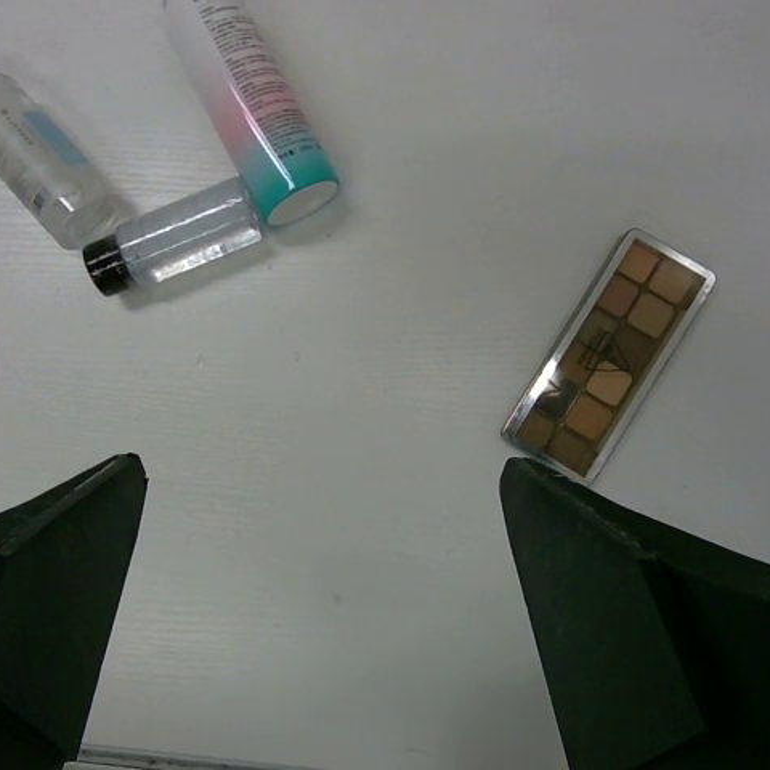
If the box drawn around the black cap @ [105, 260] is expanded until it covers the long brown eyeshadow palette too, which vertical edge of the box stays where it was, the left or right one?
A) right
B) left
B
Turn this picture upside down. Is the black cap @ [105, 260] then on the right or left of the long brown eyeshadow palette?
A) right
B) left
A
